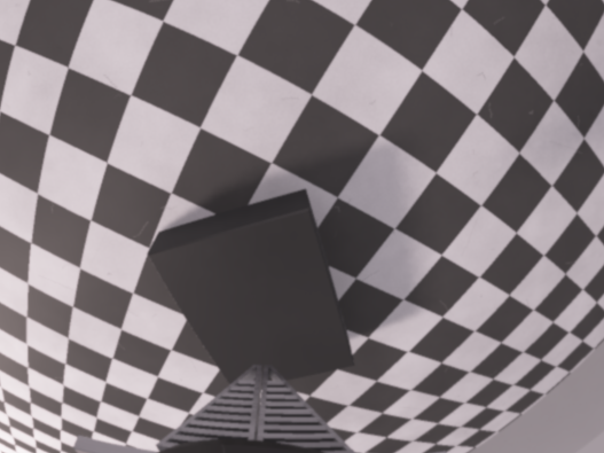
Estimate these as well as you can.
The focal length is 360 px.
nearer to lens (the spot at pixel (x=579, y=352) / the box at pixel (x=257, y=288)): The box at pixel (x=257, y=288).
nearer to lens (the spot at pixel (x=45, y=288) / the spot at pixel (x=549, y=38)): The spot at pixel (x=549, y=38).
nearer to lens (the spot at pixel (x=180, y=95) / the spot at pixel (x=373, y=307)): The spot at pixel (x=180, y=95).
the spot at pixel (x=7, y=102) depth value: 0.130 meters.
